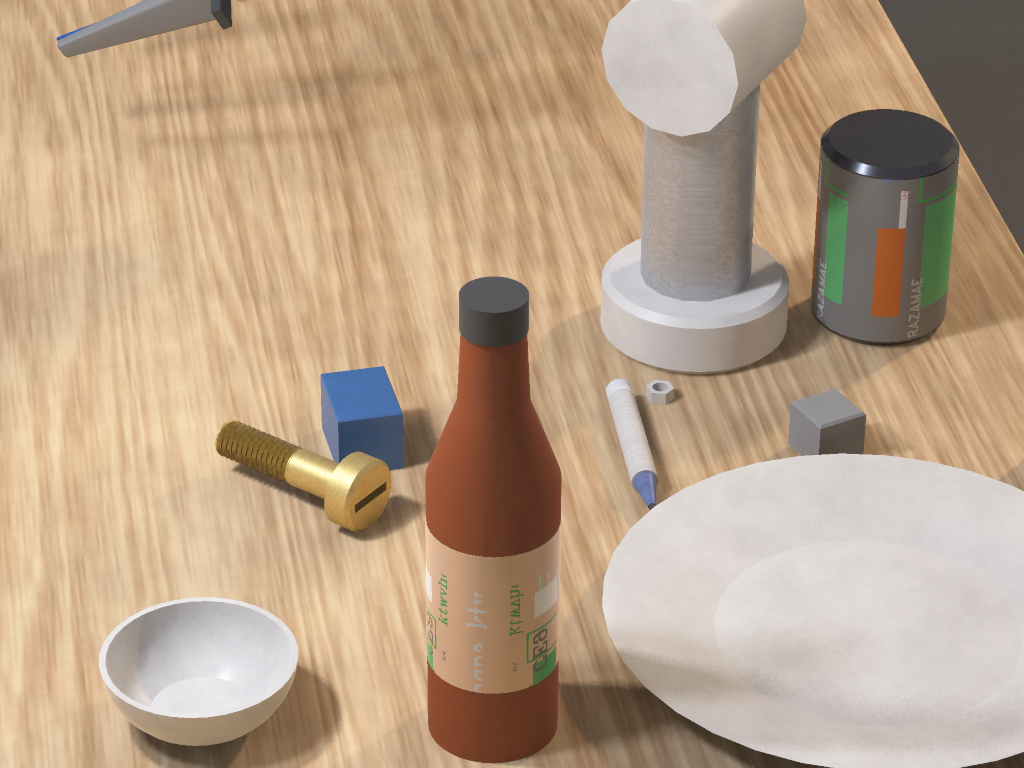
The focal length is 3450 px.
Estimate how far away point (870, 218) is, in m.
1.827
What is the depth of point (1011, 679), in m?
1.616
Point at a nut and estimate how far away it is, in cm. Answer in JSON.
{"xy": [660, 392], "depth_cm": 181.9}
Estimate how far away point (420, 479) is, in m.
1.762
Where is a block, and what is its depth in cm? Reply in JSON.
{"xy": [362, 415], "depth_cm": 174.9}
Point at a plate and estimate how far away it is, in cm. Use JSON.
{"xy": [833, 610], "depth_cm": 166.2}
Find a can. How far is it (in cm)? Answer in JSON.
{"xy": [884, 226], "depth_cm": 182.7}
